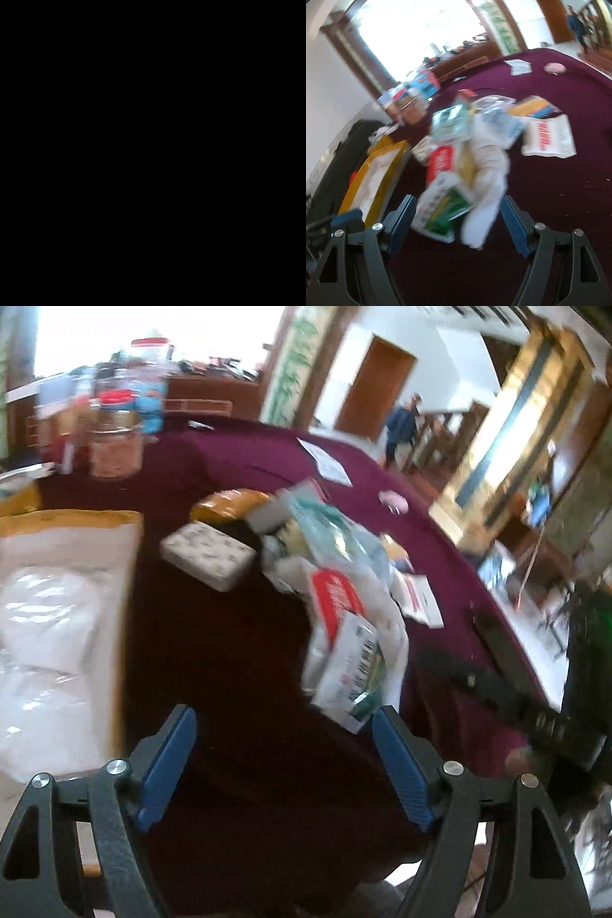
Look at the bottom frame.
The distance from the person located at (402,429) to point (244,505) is 3138 mm.
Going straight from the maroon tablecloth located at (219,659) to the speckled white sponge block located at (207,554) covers 101 mm.
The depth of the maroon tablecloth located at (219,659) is 208 mm.
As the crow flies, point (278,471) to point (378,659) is 407 mm.
